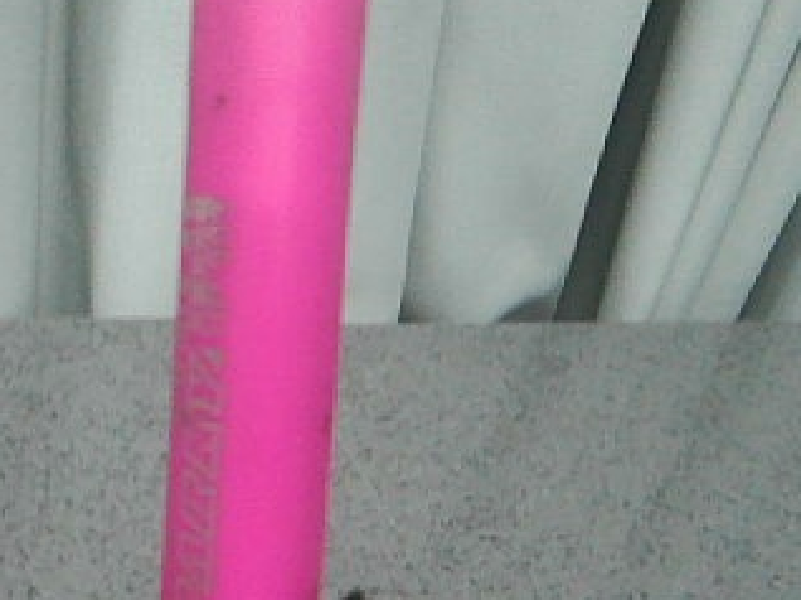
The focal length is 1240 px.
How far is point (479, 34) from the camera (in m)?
0.48
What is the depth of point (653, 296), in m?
0.55
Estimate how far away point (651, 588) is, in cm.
38.4
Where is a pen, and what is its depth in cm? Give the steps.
Pixel: (278, 3)
Endpoints: (168, 455), (329, 466)
Size in the image = sqrt((329 - 168)**2 + (466 - 455)**2) = 161 px
True size ~ 1.3 cm
Depth = focal length * true size / size in the image = 1240 * 1.3 / 161 = 10.0 cm
